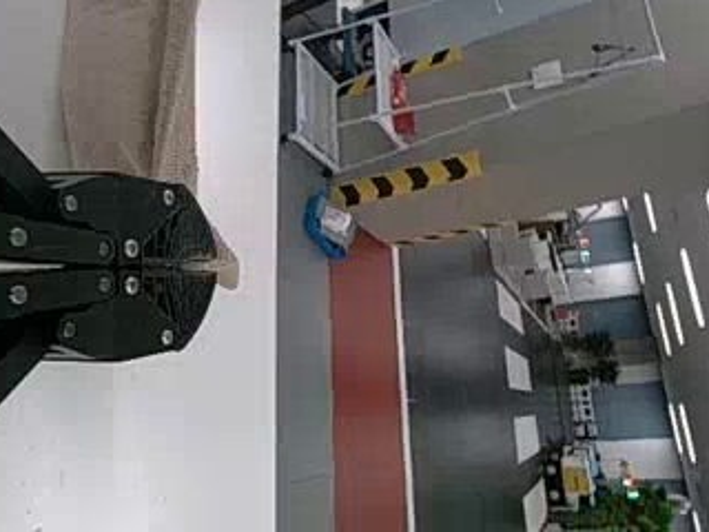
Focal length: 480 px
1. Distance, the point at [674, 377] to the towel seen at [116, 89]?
It's about 1240 centimetres.
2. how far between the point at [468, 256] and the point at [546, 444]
About 459 centimetres apart.
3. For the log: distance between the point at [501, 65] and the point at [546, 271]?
Close to 640 centimetres.
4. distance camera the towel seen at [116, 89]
Estimated at 45 centimetres.
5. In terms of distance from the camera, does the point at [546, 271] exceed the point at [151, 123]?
Yep
